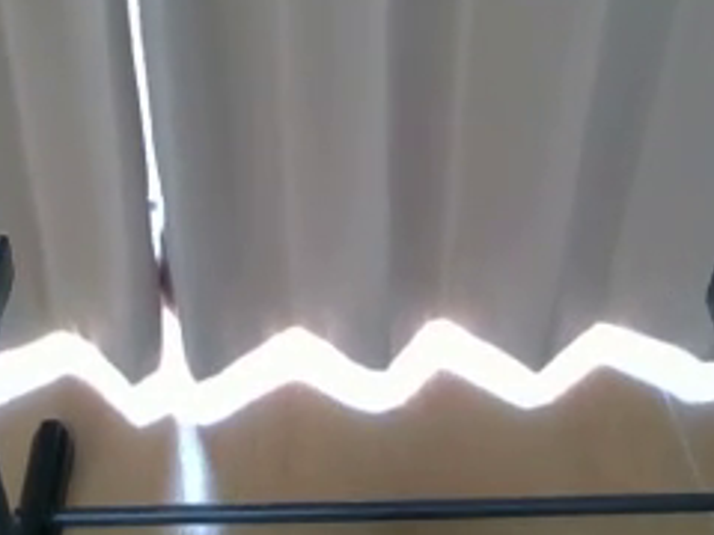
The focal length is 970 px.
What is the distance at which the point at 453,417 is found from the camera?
3.335ft

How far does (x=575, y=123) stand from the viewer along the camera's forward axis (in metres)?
0.85

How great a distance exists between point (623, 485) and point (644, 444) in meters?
0.06

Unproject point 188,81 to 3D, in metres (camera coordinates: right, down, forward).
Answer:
(-0.143, -0.158, 0.810)

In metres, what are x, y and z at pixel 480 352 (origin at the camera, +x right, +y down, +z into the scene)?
(0.130, 0.089, 1.042)

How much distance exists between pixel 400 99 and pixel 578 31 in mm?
153

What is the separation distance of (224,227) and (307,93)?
0.16 meters

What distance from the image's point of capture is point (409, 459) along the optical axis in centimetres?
97.5

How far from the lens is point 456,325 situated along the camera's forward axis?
3.390 feet

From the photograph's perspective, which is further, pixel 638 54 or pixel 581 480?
pixel 581 480

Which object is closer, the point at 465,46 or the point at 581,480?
the point at 465,46

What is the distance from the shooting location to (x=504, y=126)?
0.87 meters

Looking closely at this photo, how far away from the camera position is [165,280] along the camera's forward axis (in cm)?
95.2

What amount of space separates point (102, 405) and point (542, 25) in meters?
0.58

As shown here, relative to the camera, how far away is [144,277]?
93.0 centimetres

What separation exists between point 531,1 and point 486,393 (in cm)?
42.7

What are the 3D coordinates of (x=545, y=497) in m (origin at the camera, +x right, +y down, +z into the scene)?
(0.179, 0.220, 0.934)

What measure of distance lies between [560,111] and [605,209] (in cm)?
12.5

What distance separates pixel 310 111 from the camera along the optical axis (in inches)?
33.73

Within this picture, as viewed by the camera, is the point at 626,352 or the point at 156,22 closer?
the point at 156,22

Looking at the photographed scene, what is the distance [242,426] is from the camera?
1.00 metres
